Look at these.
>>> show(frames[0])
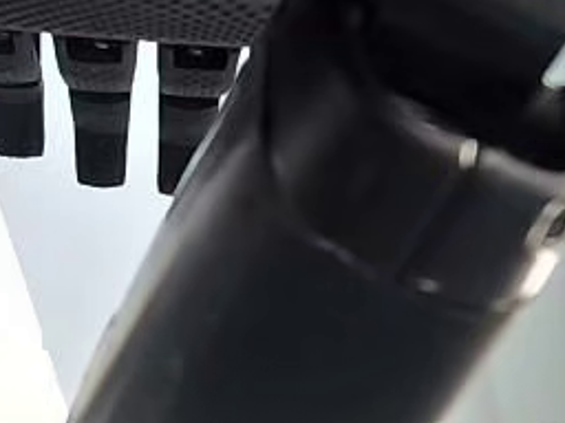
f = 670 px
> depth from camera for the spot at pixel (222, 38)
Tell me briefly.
8.9 cm or so.
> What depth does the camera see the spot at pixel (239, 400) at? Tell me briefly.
Approximately 6.4 cm.
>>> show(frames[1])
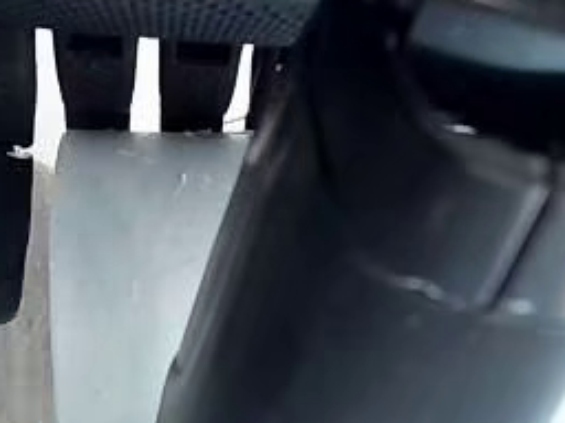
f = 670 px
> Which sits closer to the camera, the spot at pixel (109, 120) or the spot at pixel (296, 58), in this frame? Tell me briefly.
The spot at pixel (296, 58) is the nearer one.
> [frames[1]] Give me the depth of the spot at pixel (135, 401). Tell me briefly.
The depth is 11.9 cm.
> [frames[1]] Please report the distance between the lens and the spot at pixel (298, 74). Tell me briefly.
The spot at pixel (298, 74) sits about 5.9 cm away.
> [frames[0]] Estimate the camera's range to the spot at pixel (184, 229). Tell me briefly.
Maybe 6.2 cm.
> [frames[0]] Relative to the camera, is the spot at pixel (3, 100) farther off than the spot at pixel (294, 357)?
Yes
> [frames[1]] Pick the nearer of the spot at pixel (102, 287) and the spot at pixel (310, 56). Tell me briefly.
It looks like the spot at pixel (310, 56) is nearer.
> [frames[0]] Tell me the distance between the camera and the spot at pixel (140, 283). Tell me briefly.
Roughly 7.0 cm.
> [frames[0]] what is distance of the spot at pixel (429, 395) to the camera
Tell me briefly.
Depth: 6.3 cm.
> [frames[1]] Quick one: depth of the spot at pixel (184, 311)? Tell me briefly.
I'd estimate 11.9 cm.
